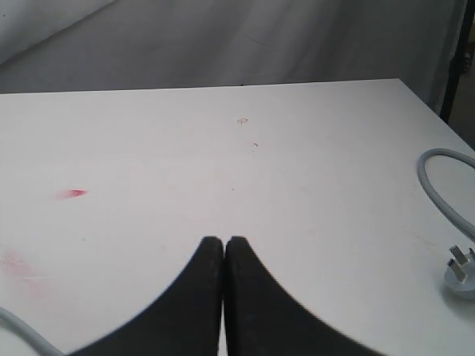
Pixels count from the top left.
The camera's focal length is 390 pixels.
Input: The white plug near (461, 272) on the left side of the tool? Yes or no?
Output: No.
Input: Report the distance the white plug near (461, 272) lies ahead of the fingertips along the gripper's heading. Answer in mm.
Output: Roughly 144 millimeters.
